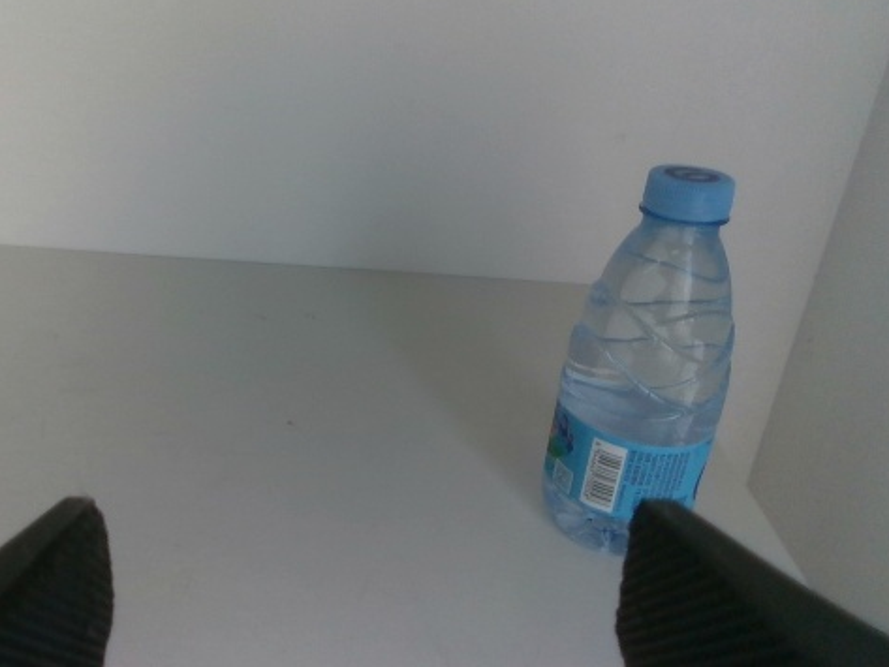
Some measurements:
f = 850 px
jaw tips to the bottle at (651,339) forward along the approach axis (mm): 210
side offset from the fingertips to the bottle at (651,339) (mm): right: 119
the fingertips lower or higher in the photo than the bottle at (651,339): lower
